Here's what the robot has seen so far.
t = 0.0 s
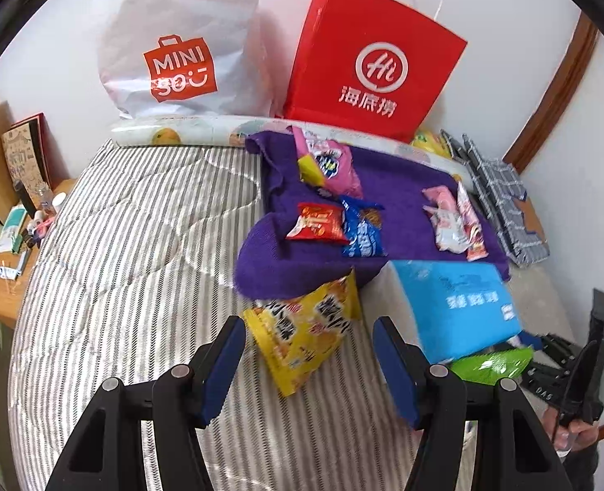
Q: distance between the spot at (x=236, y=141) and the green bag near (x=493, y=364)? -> ~371 mm
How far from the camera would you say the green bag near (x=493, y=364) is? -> Roughly 143 mm.
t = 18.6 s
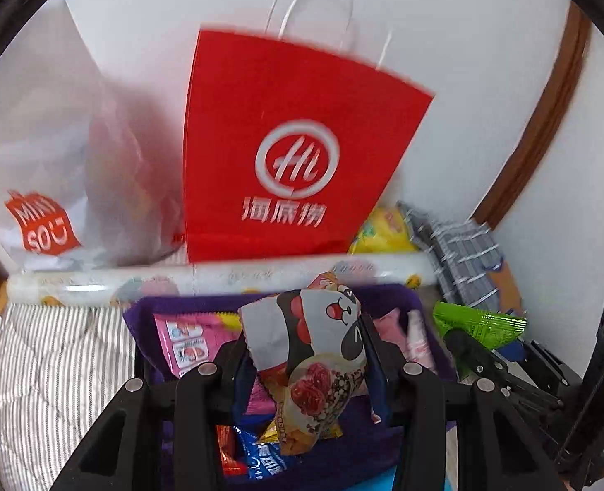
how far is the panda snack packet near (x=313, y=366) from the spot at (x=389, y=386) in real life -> approx 26 mm
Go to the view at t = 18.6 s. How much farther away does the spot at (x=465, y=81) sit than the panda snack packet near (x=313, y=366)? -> By about 225 mm.
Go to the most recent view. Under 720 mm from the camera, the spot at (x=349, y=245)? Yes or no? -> yes
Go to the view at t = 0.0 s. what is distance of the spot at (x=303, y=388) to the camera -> It's roughly 163 mm from the lens.
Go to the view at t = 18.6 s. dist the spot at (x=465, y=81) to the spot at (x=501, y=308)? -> Straight line: 430 mm.
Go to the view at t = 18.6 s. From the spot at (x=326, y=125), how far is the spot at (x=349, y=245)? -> Roughly 184 mm.
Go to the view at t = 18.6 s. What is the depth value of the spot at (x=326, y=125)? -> The depth is 222 mm.
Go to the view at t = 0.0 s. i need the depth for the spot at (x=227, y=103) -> I'd estimate 294 mm.
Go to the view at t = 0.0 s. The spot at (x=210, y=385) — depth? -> About 71 mm from the camera.
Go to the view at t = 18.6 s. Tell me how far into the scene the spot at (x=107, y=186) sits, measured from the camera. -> The spot at (x=107, y=186) sits about 181 mm away.
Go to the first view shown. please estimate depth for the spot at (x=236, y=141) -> Close to 309 mm.
